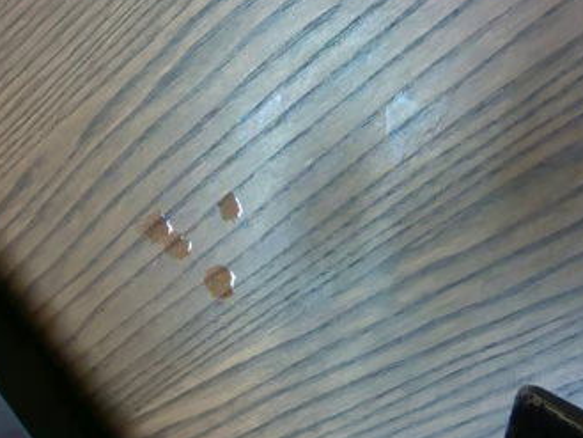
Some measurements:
the black tray at (4,359) side relative to gripper (left/right):
left
the black tray at (4,359) along-axis offset from the gripper tips (cm):
12.4
